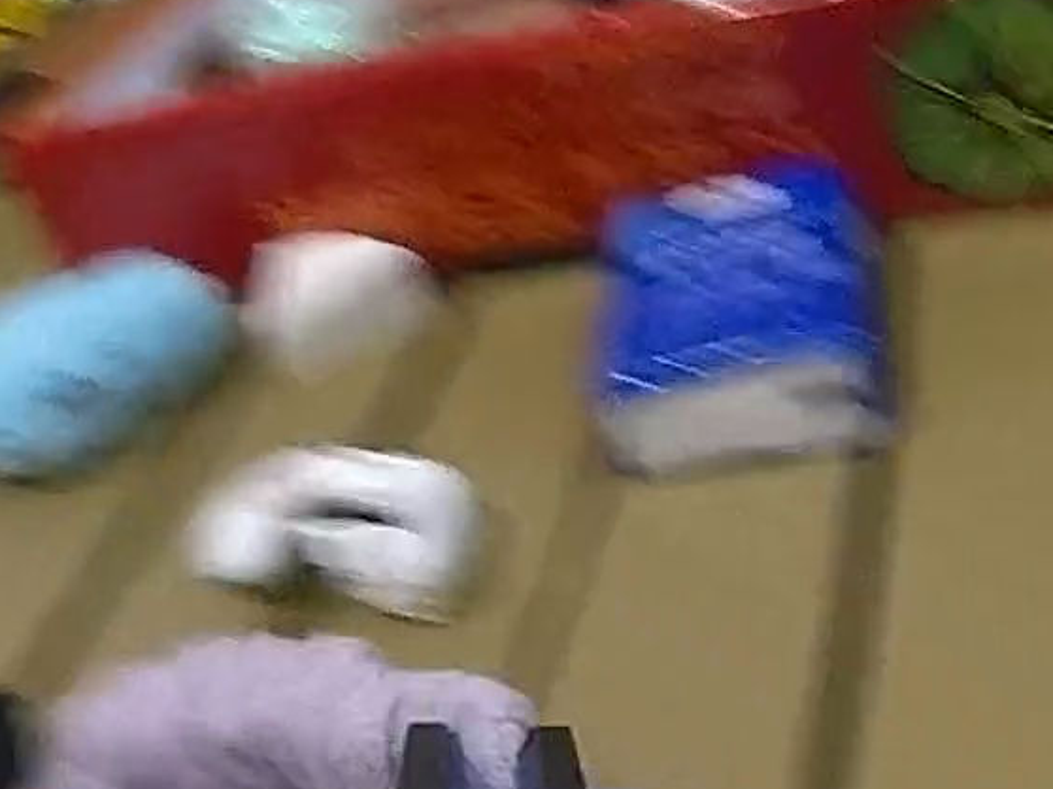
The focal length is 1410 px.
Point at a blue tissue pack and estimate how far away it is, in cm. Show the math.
Pixel: (746, 321)
Opposite edges: (598, 333), (879, 297)
Span in pixels = sqrt((879 - 598)^2 + (333 - 297)^2) = 283 px
Real span ≈ 5.8 cm
Distance from the camera = focal length * real span / span in pixels = 1410 * 5.8 / 283 = 28.9 cm
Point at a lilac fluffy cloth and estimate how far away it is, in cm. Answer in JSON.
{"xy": [200, 738], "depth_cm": 17.6}
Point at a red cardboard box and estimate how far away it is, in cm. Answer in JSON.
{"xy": [999, 74], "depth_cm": 28.9}
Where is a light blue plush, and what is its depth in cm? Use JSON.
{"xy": [65, 365], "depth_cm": 35.1}
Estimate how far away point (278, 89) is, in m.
0.356
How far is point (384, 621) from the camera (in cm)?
28.2
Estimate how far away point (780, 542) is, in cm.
25.7
